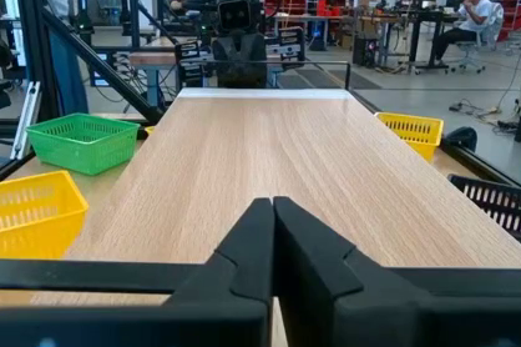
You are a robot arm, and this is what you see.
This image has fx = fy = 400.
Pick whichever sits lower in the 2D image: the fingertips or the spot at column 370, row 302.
The spot at column 370, row 302.

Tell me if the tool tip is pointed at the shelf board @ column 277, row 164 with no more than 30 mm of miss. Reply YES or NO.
NO

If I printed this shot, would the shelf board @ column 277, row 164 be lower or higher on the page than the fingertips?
Higher.

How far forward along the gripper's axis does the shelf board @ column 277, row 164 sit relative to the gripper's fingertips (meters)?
Approx. 0.145 m.

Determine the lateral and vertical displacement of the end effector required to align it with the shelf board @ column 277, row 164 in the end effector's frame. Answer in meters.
Right by 0.013 m; down by 0.045 m.

